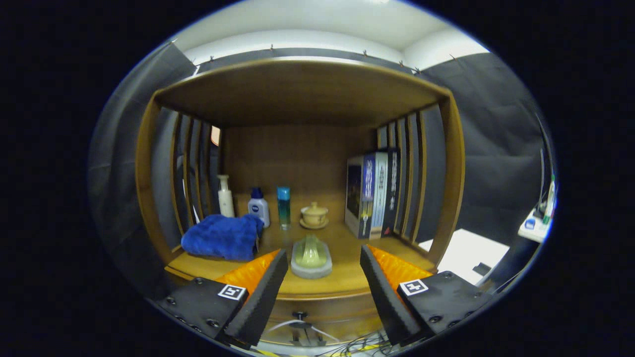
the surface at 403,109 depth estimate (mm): 322
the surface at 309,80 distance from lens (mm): 220
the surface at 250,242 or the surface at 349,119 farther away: surface at 349,119
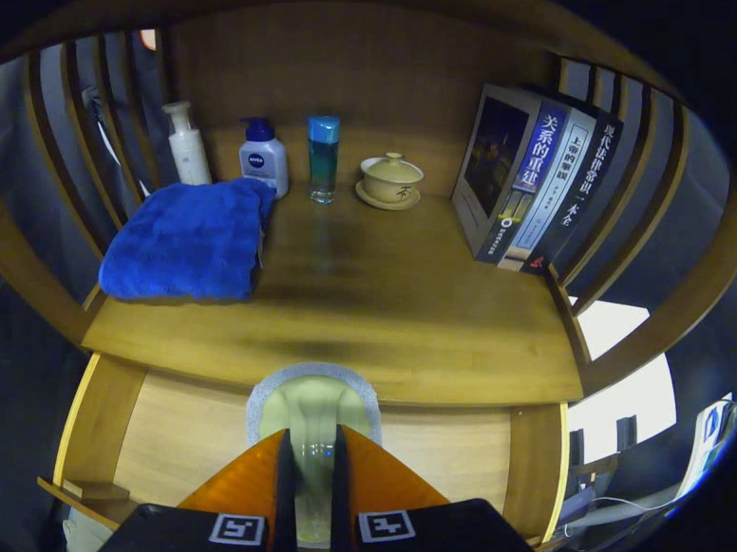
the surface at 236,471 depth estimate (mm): 80
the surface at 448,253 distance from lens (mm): 388
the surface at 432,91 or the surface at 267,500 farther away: surface at 432,91
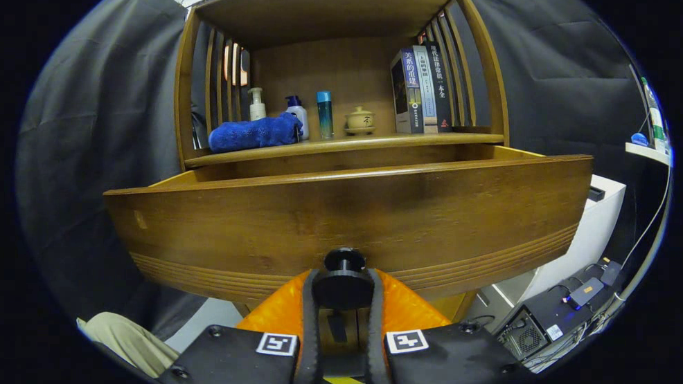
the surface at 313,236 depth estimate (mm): 151
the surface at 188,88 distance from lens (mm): 305
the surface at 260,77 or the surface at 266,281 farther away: surface at 260,77
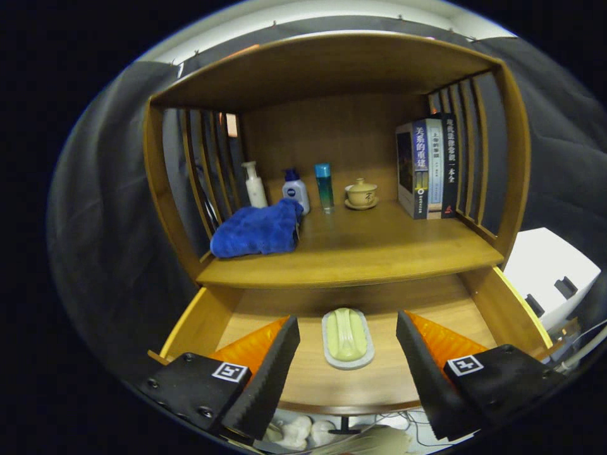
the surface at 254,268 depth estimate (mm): 353
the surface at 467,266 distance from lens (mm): 235
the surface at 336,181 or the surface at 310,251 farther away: surface at 336,181
